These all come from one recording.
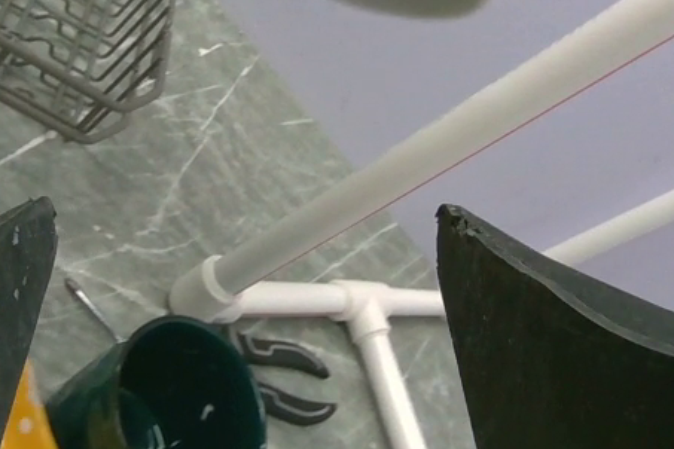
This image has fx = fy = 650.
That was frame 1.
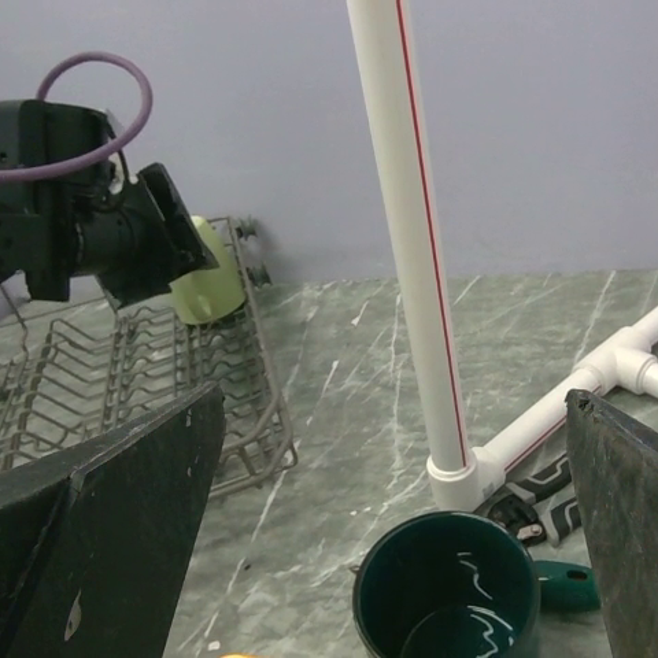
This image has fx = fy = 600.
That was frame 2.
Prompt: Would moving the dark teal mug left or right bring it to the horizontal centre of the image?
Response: left

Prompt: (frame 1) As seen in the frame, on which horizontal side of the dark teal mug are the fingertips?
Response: right

